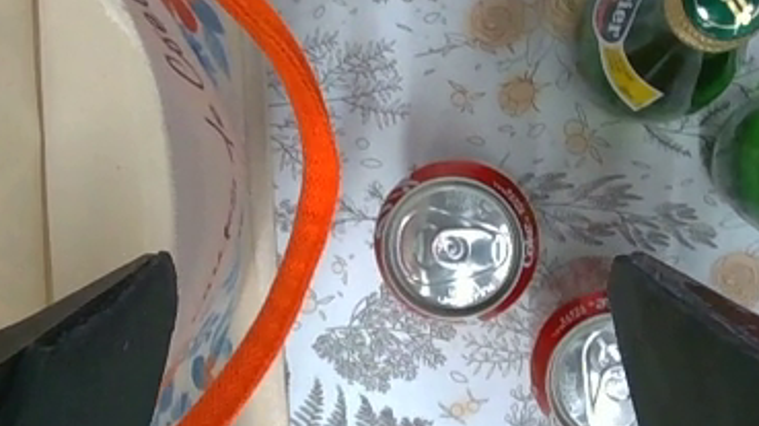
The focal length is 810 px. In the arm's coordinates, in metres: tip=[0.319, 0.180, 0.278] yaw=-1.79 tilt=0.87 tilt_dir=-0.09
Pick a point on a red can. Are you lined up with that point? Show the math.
Red can: at (455, 227)
Spot straight below the gripper: (460, 209)
Offset right in the picture ~ -0.002 m
Offset up in the picture ~ -0.007 m
Picture right, in the arm's axes = (cos(yaw), sin(yaw)) = (cos(-1.79), sin(-1.79)) = (-0.217, -0.976)
Picture up, in the arm's axes = (-sin(yaw), cos(yaw)) = (0.976, -0.217)
Move = offset right * picture right + offset up * picture up = -0.002 * (-0.217, -0.976) + (-0.007) * (0.976, -0.217) = (-0.006, 0.003) m
Target = tip + move = (0.319, 0.180) + (-0.006, 0.003) = (0.313, 0.183) m
Length of the move = sqrt((-0.006)**2 + 0.003**2) = 0.007 m
Lined up (within 0.02 m)? 0.007 < 0.02, so yes
